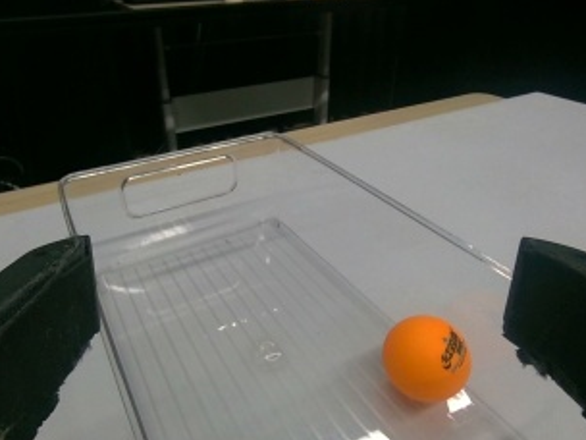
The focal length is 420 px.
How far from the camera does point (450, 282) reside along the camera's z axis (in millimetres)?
295

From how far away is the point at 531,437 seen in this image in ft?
0.666

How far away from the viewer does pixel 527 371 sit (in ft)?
0.770

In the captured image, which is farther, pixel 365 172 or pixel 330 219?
pixel 365 172

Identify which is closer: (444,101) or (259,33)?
(444,101)

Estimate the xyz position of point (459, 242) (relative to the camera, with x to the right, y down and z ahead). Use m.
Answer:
(0.125, 0.017, 0.323)

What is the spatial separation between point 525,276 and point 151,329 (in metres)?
0.215

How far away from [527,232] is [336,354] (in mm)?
211

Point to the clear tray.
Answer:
(174,186)

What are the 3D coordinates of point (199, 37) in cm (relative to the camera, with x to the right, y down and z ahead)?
(-39.6, -77.0, 173.8)

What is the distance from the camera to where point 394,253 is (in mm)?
320

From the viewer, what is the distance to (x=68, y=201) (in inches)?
9.89

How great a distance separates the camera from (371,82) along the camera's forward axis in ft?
7.373

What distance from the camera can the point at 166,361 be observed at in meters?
0.227

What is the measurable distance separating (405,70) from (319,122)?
0.456 metres

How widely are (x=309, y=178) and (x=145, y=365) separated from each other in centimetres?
25.1

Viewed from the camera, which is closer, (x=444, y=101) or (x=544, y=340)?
(x=544, y=340)

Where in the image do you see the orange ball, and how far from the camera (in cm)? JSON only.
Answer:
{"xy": [428, 357], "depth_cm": 19.0}

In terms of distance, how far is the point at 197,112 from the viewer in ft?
5.975
